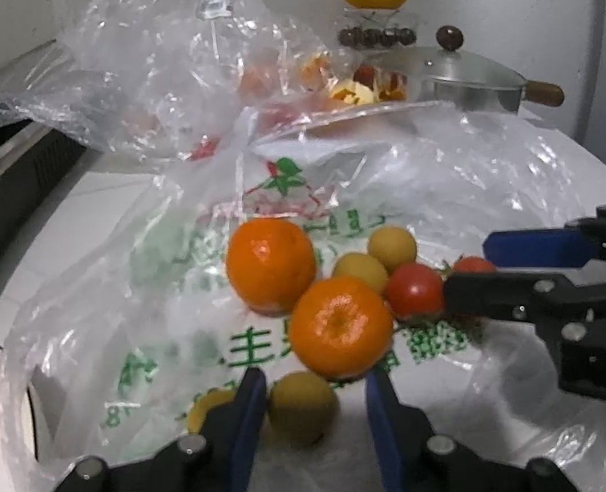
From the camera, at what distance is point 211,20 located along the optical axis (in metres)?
0.26

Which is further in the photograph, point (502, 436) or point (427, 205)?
point (427, 205)

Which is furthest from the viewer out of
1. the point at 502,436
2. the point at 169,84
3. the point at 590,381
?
the point at 169,84

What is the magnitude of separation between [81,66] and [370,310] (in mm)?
294

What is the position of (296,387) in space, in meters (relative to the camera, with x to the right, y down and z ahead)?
(-0.002, 0.049, 0.115)

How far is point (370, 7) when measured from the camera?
1.289 ft

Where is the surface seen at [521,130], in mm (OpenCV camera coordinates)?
(113, -65, 151)

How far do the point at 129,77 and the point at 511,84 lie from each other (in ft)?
1.17

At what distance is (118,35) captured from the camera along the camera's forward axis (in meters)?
0.22

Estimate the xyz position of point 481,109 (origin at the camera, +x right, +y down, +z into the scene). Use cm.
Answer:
(15.7, -12.8, 26.9)

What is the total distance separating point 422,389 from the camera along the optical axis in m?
0.13

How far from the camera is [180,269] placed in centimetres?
18.8

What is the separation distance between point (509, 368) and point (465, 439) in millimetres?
42

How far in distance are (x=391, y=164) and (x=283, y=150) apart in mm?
61

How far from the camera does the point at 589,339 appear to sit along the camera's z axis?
0.06 metres

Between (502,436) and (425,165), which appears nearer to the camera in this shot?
(502,436)

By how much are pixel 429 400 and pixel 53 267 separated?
277 millimetres

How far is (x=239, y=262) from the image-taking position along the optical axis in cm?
15.4

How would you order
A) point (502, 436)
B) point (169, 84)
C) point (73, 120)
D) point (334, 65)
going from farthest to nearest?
point (334, 65) > point (73, 120) > point (169, 84) > point (502, 436)

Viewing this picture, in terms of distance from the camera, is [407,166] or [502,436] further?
[407,166]

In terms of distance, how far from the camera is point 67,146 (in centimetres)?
36.2

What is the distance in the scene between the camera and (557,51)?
0.51 m

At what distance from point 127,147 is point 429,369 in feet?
1.06
